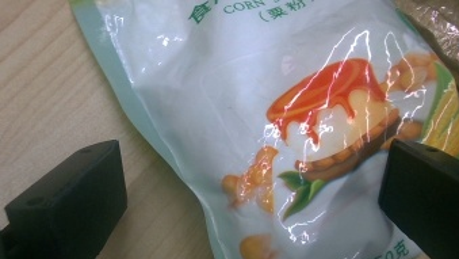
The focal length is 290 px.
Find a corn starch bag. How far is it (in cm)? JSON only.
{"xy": [271, 90], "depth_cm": 8.8}
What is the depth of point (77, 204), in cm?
6.7
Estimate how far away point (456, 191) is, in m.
0.07
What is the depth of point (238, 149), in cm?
8.3
